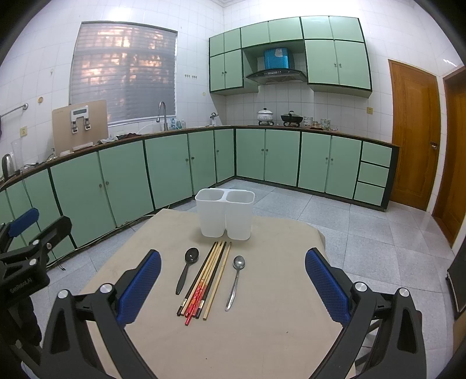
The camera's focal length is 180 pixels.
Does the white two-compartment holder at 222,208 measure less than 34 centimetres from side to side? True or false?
True.
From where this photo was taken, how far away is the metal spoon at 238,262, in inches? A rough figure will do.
16 inches.
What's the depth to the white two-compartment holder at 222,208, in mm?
450 millimetres.
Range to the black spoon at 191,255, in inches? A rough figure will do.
16 inches.
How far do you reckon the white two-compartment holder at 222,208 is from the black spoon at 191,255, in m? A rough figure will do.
0.14 metres.
